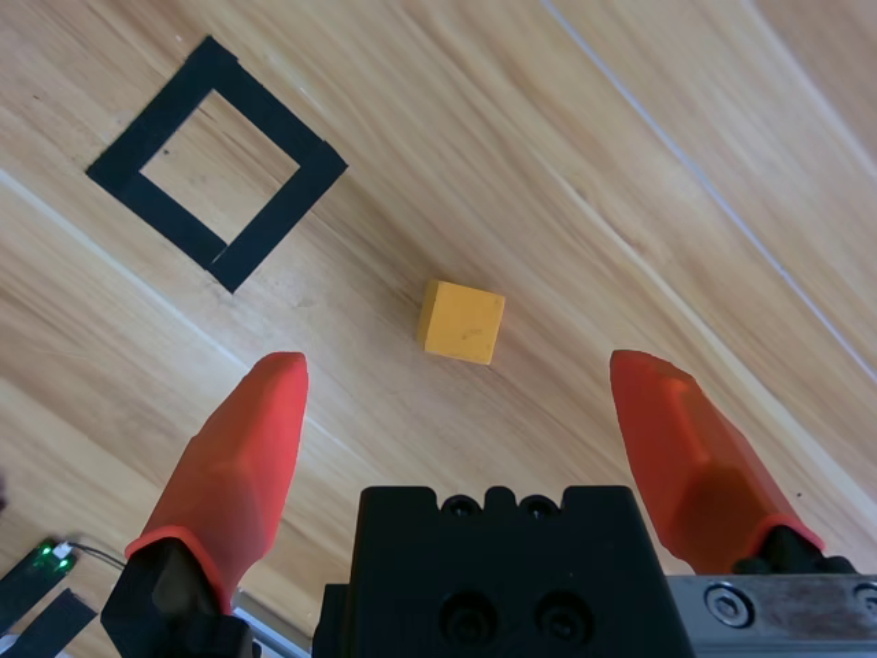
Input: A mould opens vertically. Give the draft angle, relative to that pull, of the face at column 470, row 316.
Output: about 89 degrees
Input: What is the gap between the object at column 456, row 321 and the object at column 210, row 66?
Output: about 80 millimetres
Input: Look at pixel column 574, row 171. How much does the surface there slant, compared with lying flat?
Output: about 0 degrees
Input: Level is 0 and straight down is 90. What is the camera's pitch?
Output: about 78 degrees
